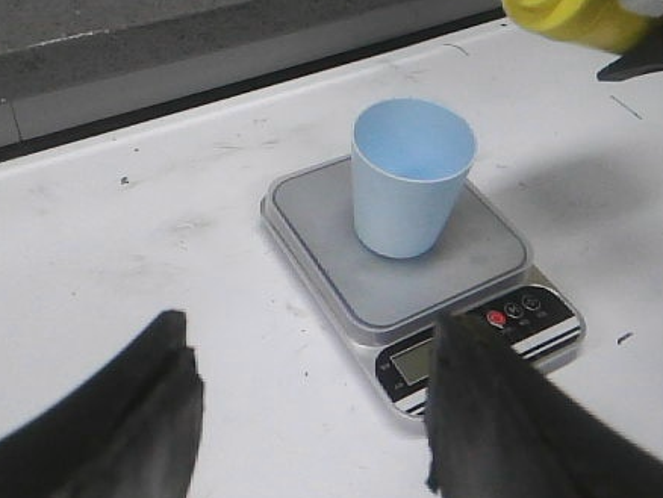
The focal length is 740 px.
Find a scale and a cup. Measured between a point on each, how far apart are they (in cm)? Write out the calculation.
Scale: at (380, 303), depth ≈ 45.2 cm
Cup: at (415, 149), depth ≈ 47.8 cm
Gap across the image ≈ 9.9 cm
Depth gap = 47.8 - 45.2 = 2.6 cm
Total distance = sqrt(gap across the image^2 + depth gap^2) = sqrt(9.9^2 + 2.6^2) = 10.2 cm
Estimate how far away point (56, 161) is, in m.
0.58
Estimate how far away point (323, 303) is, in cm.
47.3
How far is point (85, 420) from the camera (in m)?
0.08
